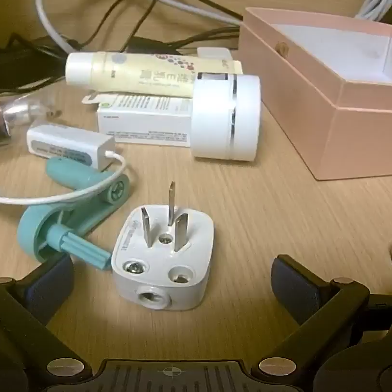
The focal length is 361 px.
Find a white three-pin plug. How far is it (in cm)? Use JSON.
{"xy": [164, 260], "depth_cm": 13.9}
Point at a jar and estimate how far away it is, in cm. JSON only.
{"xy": [228, 118], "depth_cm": 19.4}
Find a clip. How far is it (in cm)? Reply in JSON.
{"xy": [69, 219], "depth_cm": 16.4}
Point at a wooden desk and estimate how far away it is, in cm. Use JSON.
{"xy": [266, 224], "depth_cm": 18.4}
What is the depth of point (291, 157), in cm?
23.0
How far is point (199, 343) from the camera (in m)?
0.132
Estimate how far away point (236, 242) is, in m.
0.174
